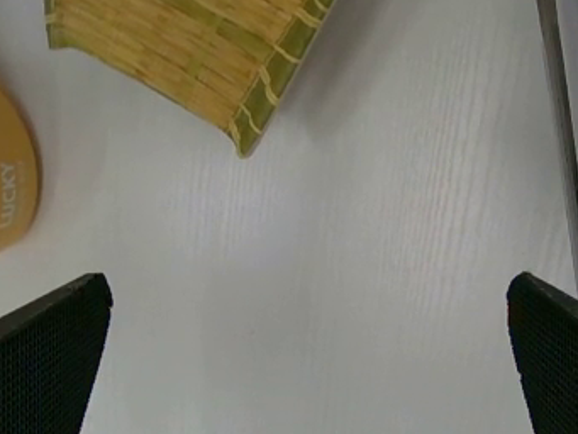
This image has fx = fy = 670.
**Question:** What's the extra depth of pixel column 117, row 367 beyond pixel column 397, row 38? Use inches. Roughly is fine.
**Answer:** 5 inches

